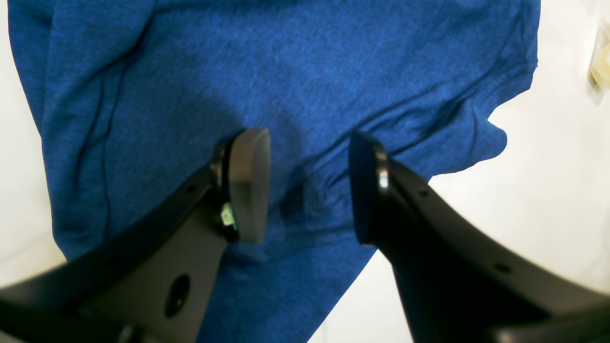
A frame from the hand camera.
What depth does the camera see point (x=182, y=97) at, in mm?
Roughly 170 mm from the viewpoint.

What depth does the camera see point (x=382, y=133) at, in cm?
Depth: 20.1 cm.

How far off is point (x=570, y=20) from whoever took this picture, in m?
Around 0.245 m.

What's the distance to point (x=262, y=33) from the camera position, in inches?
I'd estimate 7.0 in.

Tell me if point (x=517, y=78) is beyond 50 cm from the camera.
No.

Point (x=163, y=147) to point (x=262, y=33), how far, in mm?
My estimate is 101 mm.

